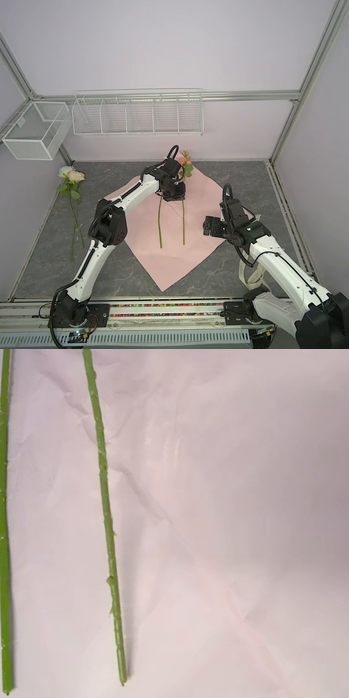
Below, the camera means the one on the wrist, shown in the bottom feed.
- Does point x=42, y=598 lie beyond 600mm of the camera?
- No
- Does point x=241, y=502 lie beyond 100mm of the camera?
- Yes
- Does point x=260, y=636 lie beyond 500mm of the camera?
- No
